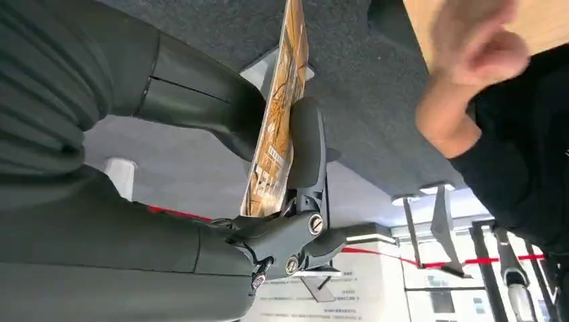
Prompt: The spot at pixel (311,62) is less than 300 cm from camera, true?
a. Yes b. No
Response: a

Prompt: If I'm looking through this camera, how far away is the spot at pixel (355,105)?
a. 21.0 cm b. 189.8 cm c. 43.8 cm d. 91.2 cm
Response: b

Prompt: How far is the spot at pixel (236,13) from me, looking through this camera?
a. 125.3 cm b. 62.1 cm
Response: a

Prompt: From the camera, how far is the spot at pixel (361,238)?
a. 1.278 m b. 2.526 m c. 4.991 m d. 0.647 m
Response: c

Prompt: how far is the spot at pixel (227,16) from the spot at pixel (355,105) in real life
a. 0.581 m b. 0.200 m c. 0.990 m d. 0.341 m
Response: c

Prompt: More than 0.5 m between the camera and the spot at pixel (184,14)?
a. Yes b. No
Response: a

